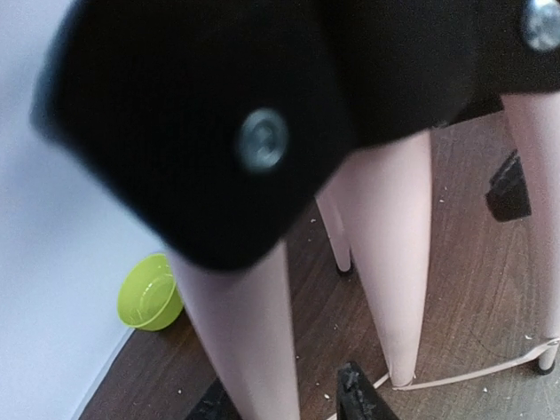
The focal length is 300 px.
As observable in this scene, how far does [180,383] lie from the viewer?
30.7 cm

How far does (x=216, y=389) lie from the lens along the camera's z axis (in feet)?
0.233

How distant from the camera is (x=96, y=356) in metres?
0.365

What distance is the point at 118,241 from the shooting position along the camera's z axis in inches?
15.19

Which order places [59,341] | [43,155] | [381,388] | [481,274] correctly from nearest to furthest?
[381,388]
[481,274]
[43,155]
[59,341]

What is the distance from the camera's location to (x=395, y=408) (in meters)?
0.214

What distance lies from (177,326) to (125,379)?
118mm

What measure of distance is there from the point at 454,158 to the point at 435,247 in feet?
0.507

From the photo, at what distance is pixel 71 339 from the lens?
13.19 inches

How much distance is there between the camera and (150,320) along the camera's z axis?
32.3cm

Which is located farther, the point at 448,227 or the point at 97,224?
the point at 97,224

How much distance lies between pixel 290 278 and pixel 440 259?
0.177m

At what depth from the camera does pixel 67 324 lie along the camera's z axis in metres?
0.332

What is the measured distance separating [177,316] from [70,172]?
0.241 meters

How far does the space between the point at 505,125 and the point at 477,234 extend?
230mm

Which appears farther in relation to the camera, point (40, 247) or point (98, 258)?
point (98, 258)

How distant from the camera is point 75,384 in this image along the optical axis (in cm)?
33.7

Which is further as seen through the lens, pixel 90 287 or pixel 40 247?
pixel 90 287

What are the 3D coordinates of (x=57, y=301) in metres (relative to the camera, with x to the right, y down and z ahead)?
(-0.307, 0.122, 0.318)

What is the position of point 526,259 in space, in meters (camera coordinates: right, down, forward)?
(0.269, 0.052, 0.245)

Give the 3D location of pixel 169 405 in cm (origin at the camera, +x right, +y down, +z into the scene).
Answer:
(-13.5, 23.4, 29.0)

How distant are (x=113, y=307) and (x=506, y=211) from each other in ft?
1.550

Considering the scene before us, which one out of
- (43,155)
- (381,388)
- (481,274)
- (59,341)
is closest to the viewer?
(381,388)
